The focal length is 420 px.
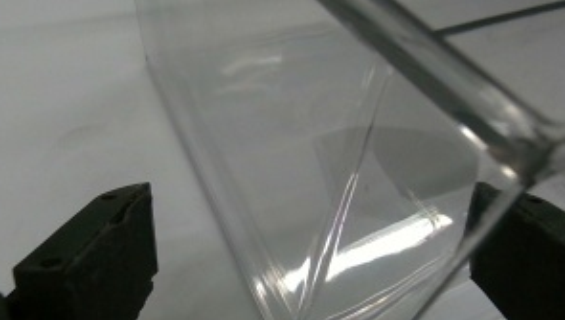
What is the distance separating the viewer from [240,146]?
0.613ft

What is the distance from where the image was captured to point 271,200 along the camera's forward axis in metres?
0.168

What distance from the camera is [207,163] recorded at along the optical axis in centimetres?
17.7

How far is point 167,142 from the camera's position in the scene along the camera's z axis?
184mm

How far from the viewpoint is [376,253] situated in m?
0.154

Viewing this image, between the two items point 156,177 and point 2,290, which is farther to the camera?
point 156,177

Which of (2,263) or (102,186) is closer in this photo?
(2,263)

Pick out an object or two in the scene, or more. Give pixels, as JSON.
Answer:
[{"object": "box", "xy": [318, 156]}]

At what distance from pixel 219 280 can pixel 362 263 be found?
5.2 centimetres

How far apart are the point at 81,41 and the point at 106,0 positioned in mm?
47

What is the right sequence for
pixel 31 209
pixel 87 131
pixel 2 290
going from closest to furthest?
pixel 2 290
pixel 31 209
pixel 87 131

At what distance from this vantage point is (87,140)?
180 millimetres

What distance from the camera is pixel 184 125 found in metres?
0.192

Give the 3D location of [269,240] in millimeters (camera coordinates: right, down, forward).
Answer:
(-5, 30, 154)

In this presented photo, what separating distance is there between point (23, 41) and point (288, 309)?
0.205 metres

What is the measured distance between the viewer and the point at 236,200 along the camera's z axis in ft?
0.544

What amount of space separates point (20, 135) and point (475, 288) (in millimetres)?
196

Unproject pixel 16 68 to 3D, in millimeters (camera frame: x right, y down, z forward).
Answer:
(-136, -47, 210)
